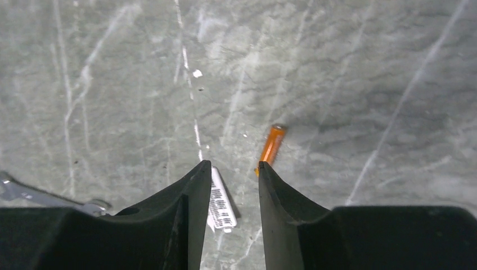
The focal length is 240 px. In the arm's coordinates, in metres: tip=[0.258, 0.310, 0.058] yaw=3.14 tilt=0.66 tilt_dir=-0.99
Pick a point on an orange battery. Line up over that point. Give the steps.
Orange battery: at (279, 129)
Going straight down, the gripper lands at: (259, 139)
Error right in the picture ~ 0.016 m
Error up in the picture ~ 0.011 m
Picture right, in the arm's axes = (cos(yaw), sin(yaw)) = (cos(3.14), sin(3.14)) = (-1.000, 0.002)
Picture up, in the arm's axes = (-sin(yaw), cos(yaw)) = (-0.002, -1.000)
Move = error right * picture right + error up * picture up = 0.016 * (-1.000, 0.002) + 0.011 * (-0.002, -1.000) = (-0.016, -0.011) m
New position = tip + move = (0.258, 0.310) + (-0.016, -0.011) = (0.242, 0.299) m
Length of the move = sqrt((-0.016)**2 + (-0.011)**2) = 0.019 m
Lined up before moving (within 0.02 m)? 0.019 < 0.02, so yes
